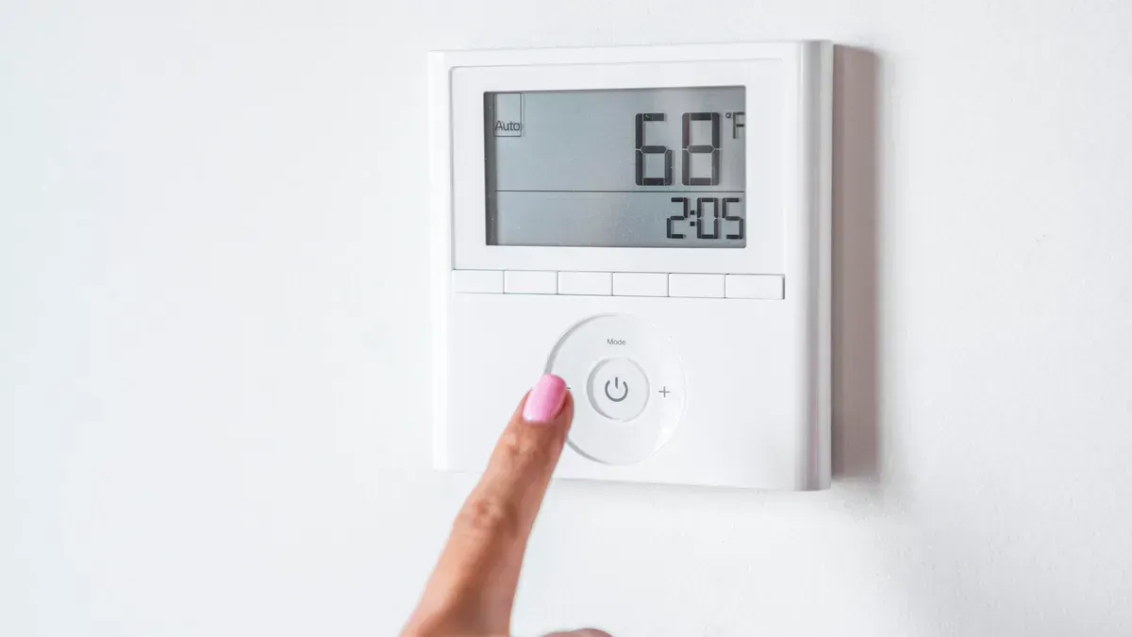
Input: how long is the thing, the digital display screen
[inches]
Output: Around 2.8 inches
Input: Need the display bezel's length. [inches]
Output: Around 3.6 inches
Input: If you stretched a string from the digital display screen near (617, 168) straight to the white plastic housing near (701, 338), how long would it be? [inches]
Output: Around 2.1 inches
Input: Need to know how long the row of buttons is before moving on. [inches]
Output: Around 3.6 inches
